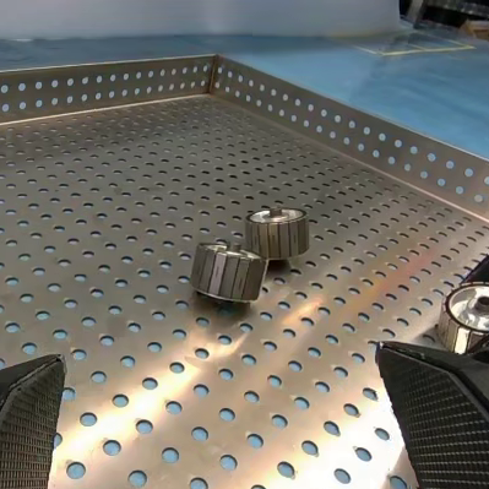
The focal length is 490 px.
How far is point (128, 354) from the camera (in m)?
0.215
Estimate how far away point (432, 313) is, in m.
0.272
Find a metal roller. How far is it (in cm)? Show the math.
Position in the image: (227, 272)
Edges: (192, 265), (262, 278)
Size in the image = sqrt((262 - 192)**2 + (278 - 265)**2) = 71 px
Actual size ~ 3.5 cm
Depth = focal length * actual size / size in the image = 490 * 3.5 / 71 = 24.2 cm
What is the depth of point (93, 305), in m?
0.237
